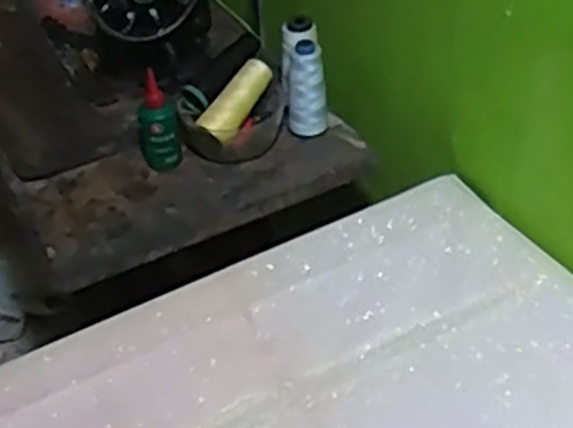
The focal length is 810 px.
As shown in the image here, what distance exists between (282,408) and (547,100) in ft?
1.14

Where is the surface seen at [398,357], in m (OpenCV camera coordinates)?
(0.095, 0.122, 0.702)

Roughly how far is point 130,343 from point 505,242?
0.36m

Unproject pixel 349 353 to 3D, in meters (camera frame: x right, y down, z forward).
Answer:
(0.054, 0.120, 0.706)

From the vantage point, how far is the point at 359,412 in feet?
2.17

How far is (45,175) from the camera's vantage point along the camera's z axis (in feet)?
2.96

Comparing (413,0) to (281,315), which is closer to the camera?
(281,315)

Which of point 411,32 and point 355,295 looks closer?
point 355,295

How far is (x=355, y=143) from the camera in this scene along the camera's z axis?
93.2 cm

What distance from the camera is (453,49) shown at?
793 millimetres

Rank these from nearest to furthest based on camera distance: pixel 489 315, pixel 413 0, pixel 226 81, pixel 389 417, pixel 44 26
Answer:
pixel 389 417 < pixel 489 315 < pixel 413 0 < pixel 226 81 < pixel 44 26

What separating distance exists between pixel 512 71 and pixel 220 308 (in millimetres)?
338

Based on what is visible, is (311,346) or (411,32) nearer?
(311,346)

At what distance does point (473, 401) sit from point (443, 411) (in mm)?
27

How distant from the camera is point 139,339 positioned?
27.99 inches

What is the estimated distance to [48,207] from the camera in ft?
2.79

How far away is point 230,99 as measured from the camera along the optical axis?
0.90 meters

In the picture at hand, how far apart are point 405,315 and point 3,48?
2.340 feet

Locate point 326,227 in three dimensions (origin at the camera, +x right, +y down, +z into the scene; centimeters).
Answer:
(3.9, 1.3, 80.8)

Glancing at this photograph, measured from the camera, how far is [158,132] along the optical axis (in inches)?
34.14

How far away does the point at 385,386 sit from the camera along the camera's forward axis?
2.236 feet

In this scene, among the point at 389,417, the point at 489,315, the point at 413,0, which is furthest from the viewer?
the point at 413,0

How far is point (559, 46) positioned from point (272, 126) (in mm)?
336
